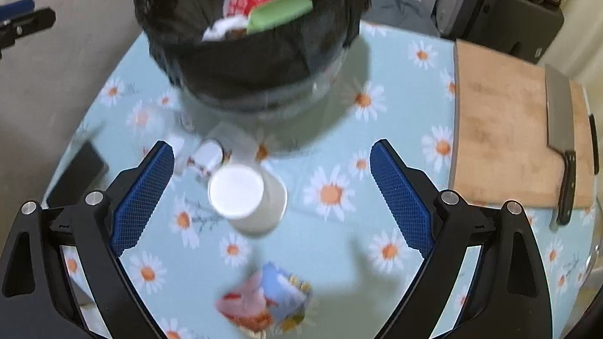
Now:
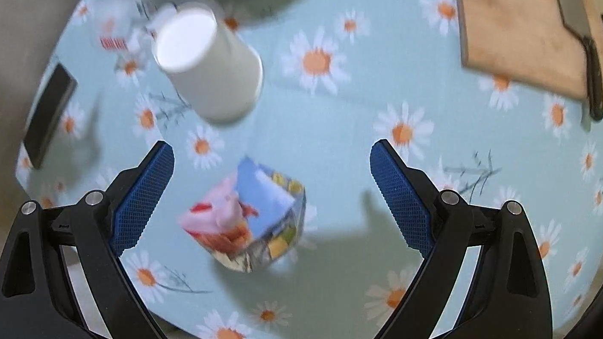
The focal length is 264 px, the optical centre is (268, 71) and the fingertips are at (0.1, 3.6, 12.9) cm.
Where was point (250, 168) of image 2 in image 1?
[272, 271]
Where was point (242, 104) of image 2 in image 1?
[268, 224]
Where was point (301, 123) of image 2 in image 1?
[314, 241]
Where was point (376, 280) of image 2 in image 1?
out of view
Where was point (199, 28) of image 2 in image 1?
[248, 182]
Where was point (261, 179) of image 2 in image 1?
[281, 280]
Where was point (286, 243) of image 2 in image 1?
[295, 322]
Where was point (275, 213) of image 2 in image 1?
[291, 305]
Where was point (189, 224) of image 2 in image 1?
[223, 308]
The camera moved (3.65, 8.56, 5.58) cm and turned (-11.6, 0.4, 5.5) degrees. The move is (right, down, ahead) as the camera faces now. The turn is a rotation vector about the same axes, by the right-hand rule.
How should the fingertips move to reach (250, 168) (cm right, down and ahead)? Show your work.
Match in image 1: (272, 271)
Lens distortion: too large to triangulate
Estimated depth ≈ 20.5 cm
Right of the camera ≈ -1.5 cm
Down from the camera ≈ 7.9 cm
Offset = (right, down, depth) - fingertips = (-1.5, 7.9, 20.5) - (0.1, 3.6, 12.9) = (-1.6, 4.3, 7.6) cm
Would the fingertips close on that exact spot? no
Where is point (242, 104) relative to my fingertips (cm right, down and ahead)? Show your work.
Match in image 1: (268, 224)
Lens distortion: too large to triangulate
Estimated depth ≈ 23.0 cm
Right of the camera = (x - centre x) * depth / focal length = (242 - 268) * 23.0 / 264 = -2.3 cm
Down from the camera = (y - centre y) * depth / focal length = (104 - 71) * 23.0 / 264 = 2.9 cm
Offset = (right, down, depth) - fingertips = (-2.3, 2.9, 23.0) - (0.1, 3.6, 12.9) = (-2.4, -0.7, 10.1) cm
Would the fingertips close on that exact spot? no
